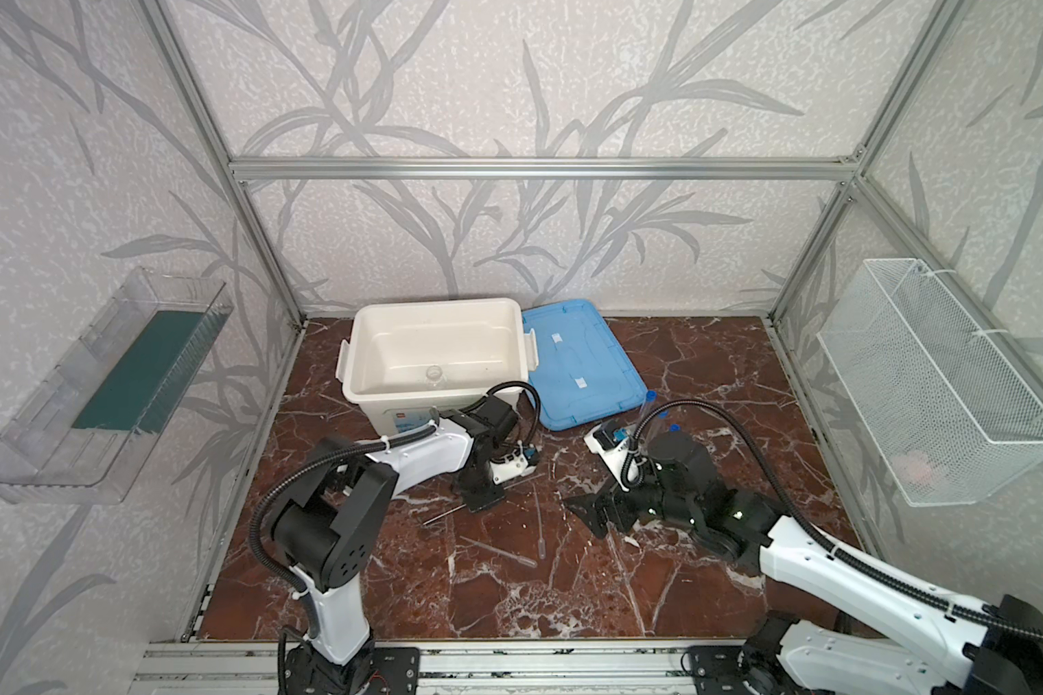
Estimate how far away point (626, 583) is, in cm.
84.0
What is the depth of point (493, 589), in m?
0.839
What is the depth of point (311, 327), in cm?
122.7
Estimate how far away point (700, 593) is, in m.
0.830
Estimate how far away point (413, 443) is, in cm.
59.0
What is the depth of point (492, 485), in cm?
84.3
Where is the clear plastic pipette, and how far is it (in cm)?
(541, 548), 87.4 cm
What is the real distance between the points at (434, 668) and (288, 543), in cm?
40.9
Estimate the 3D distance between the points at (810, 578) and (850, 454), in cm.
64.1
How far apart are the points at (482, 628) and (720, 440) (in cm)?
58.2
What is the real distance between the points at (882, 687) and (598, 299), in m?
0.897
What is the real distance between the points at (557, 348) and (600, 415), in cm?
20.3
